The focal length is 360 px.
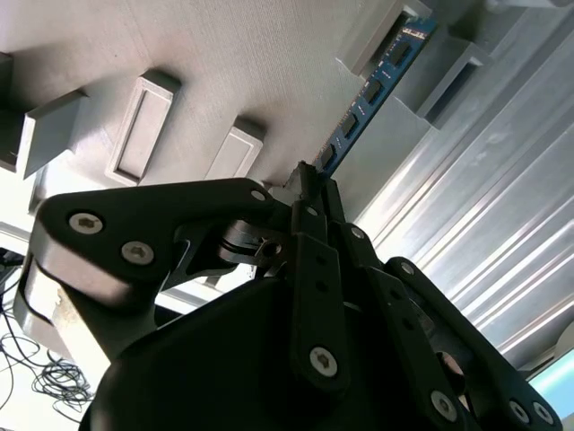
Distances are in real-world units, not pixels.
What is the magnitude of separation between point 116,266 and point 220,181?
5.1cm

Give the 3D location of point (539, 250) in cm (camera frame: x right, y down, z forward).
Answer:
(17.1, 2.6, 23.7)

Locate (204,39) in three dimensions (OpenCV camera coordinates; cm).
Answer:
(-3.7, -7.9, 16.2)

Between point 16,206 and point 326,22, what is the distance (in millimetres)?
211

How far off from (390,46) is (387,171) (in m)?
0.08

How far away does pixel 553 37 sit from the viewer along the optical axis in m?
0.17

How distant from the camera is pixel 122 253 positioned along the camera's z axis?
7.4cm

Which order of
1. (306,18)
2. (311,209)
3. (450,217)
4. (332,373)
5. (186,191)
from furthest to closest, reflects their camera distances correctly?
1. (450,217)
2. (306,18)
3. (311,209)
4. (186,191)
5. (332,373)

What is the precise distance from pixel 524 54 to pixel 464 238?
11.1 cm

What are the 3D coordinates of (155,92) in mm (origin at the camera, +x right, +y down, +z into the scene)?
(-60, -55, 164)

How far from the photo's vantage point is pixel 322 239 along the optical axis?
0.367ft

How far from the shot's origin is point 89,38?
16.1 cm

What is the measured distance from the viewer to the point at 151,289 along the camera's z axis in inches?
2.89

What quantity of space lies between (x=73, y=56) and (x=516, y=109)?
22.3 cm

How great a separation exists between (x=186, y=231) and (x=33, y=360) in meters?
1.79

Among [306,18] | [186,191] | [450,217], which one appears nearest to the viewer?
[186,191]

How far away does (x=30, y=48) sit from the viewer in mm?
164

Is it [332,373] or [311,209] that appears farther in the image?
[311,209]

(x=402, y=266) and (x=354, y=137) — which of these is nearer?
(x=402, y=266)

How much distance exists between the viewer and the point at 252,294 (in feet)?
0.27

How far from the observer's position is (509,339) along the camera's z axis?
28.3 centimetres

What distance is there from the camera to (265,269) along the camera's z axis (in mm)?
109

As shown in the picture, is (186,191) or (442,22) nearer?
(186,191)
